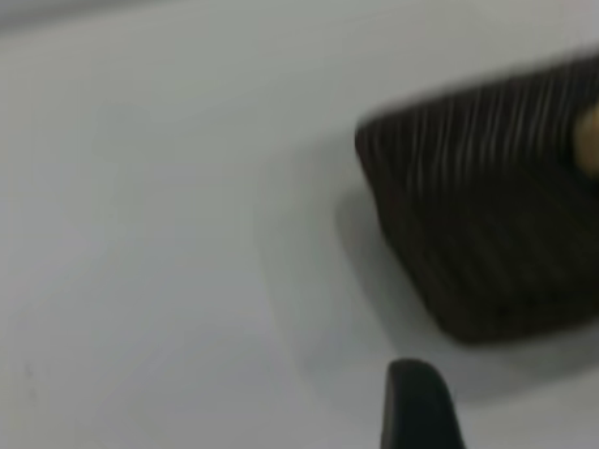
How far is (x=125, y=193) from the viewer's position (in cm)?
64.4

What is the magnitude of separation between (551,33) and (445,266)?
0.29 meters

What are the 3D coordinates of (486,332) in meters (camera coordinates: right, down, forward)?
(0.114, 0.066, 0.496)

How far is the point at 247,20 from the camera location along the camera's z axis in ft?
2.52

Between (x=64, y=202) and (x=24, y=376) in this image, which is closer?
(x=24, y=376)

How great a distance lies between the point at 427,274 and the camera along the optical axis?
0.53m

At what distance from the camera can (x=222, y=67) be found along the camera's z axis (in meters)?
0.73

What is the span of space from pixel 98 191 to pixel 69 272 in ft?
0.26

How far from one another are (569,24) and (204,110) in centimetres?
35.3

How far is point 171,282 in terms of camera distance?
597 millimetres

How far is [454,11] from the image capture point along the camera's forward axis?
2.544 feet

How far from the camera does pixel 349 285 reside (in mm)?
599

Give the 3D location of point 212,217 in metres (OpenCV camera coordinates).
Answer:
(-0.070, -0.006, 0.633)

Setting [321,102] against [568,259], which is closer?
[568,259]

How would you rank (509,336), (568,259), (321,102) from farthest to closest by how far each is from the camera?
(321,102) → (568,259) → (509,336)

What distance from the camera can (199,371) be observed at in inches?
21.84

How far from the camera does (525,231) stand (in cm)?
61.9

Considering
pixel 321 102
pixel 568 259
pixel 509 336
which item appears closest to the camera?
pixel 509 336

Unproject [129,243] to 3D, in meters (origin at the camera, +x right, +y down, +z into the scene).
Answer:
(-0.132, 0.015, 0.617)

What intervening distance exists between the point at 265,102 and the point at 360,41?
117 millimetres

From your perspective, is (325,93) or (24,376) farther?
(325,93)

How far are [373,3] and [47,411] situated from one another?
0.48 meters

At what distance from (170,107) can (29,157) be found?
12.7 cm
